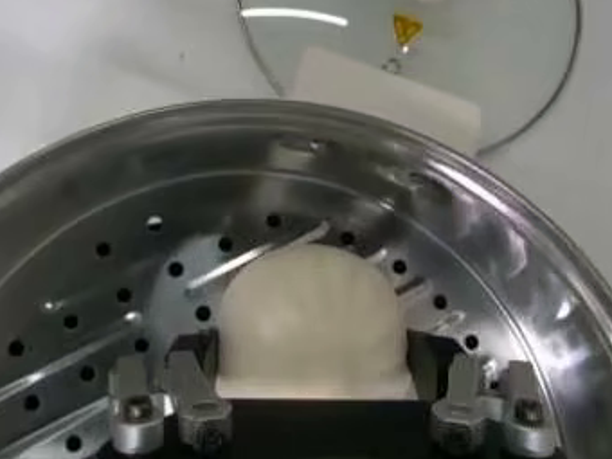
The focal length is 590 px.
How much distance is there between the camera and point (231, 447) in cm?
14.5

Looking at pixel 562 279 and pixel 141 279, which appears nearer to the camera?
pixel 562 279

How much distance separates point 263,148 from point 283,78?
22.0 cm

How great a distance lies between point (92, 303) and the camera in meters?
0.256

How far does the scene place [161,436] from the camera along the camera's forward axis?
14.4 centimetres

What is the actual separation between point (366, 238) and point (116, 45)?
0.871 ft

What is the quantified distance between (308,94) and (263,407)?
0.125m

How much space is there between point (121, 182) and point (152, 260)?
4.1 cm

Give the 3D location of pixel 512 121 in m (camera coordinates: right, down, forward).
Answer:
(0.161, -0.085, 0.463)

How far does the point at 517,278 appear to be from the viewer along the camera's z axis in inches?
9.68

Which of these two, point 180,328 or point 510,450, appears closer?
point 510,450

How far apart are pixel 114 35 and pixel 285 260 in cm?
28.0

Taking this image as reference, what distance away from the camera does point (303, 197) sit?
0.897 feet

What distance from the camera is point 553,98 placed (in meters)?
0.470

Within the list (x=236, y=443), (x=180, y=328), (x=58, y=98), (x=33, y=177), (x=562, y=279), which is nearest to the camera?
(x=236, y=443)

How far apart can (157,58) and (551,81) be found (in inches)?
12.25

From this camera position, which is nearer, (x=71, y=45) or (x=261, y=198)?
(x=261, y=198)

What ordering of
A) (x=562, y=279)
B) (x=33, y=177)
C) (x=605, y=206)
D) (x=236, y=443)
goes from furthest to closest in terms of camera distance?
1. (x=605, y=206)
2. (x=562, y=279)
3. (x=33, y=177)
4. (x=236, y=443)

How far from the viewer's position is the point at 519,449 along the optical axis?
0.149 m

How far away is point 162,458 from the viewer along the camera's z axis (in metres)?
0.140

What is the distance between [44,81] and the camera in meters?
0.414

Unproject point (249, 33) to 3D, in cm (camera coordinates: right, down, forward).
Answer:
(-4.4, -15.0, 44.3)

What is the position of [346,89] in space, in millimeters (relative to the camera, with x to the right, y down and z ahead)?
(16, -56, 231)
